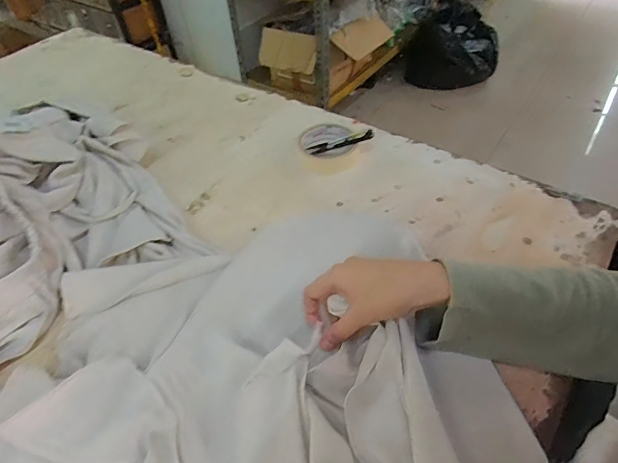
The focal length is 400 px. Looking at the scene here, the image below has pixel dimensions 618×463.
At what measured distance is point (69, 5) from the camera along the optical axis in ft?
6.494

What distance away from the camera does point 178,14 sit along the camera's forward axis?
76.61 inches

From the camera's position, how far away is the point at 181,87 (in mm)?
742

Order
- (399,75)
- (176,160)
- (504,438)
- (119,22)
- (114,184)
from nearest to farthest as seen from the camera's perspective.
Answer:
1. (504,438)
2. (114,184)
3. (176,160)
4. (119,22)
5. (399,75)

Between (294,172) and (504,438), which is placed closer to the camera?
(504,438)

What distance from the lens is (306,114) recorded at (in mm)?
644

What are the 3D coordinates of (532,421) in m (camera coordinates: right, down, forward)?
(0.188, 0.160, 0.332)

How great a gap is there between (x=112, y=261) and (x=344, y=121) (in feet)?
1.292

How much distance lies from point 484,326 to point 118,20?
218.6 cm

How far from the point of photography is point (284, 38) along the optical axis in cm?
159.3

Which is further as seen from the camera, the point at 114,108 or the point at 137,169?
the point at 114,108

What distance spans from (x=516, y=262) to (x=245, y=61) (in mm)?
1663

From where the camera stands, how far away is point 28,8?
6.918ft

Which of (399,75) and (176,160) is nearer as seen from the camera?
(176,160)

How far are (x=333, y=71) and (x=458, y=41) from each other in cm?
76.5

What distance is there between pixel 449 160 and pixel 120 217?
43.9cm

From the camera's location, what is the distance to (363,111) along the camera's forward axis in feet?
6.915

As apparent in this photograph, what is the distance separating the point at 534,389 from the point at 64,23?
2763 mm

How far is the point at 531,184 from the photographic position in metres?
0.509

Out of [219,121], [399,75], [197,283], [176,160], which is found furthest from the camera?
[399,75]

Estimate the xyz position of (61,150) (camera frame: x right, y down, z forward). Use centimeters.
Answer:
(-32.3, -10.6, 51.6)

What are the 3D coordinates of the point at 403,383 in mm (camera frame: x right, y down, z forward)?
(79, 127, 330)

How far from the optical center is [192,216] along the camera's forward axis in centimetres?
51.2
